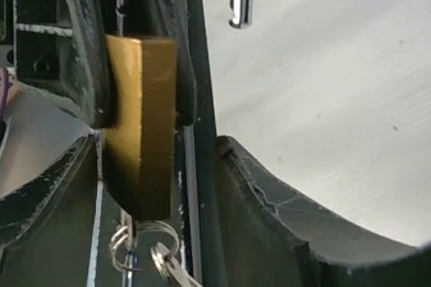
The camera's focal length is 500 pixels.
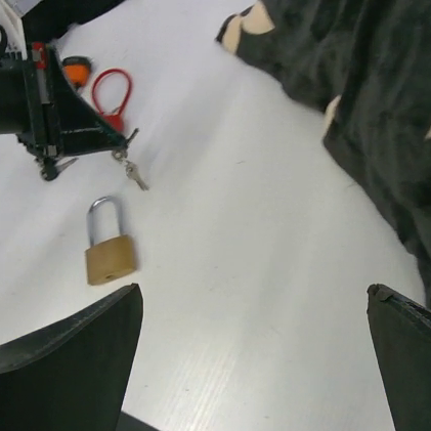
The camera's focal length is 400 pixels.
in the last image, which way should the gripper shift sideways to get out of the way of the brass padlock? right
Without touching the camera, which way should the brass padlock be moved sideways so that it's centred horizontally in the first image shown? right
